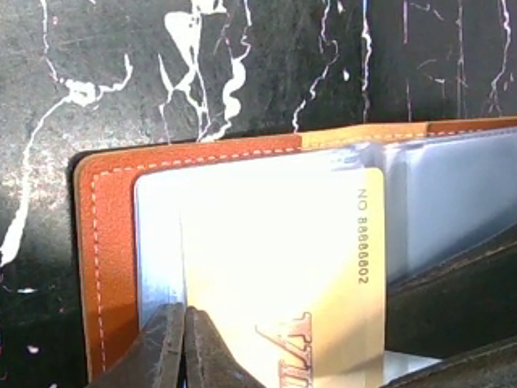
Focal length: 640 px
the card holder at (107,175) horizontal side vs hand: Left.
approach-axis distance from the jaw tips to the gold card at (283,249): 17 mm.
lateral correction for the gold card at (283,249): 25 mm right.
